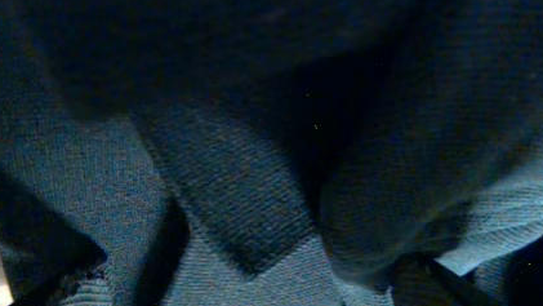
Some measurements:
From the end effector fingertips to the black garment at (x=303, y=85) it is five centimetres.
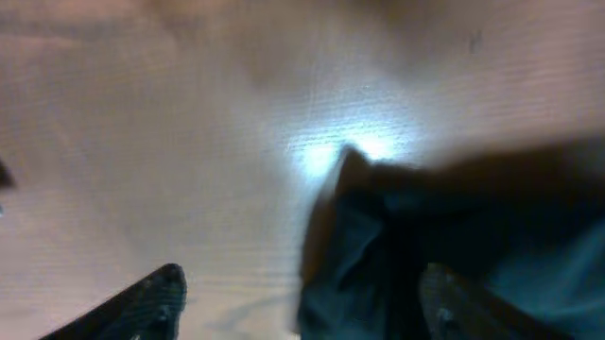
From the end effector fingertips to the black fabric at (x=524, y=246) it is fourteen centimetres.
